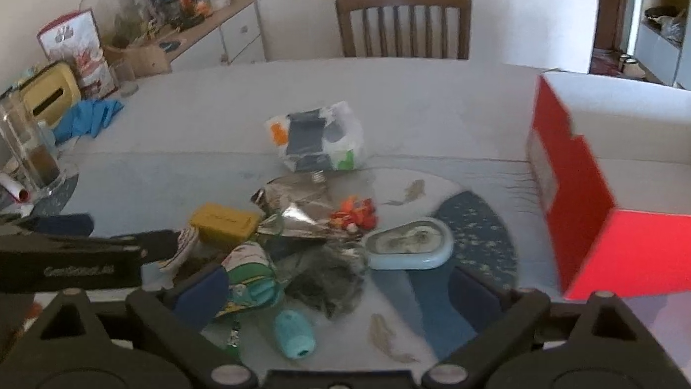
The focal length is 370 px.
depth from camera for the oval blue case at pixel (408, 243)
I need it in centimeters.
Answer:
The camera is 31.0 centimeters from the oval blue case at pixel (408, 243).
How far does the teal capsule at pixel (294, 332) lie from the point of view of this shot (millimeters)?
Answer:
Looks like 250 millimeters.
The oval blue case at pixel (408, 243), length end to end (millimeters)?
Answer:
Approximately 78 millimeters.
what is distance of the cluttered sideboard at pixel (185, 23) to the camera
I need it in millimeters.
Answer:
Roughly 985 millimeters from the viewpoint.
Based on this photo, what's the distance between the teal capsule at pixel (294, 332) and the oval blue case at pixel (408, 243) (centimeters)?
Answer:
Looks like 12.3 centimeters.
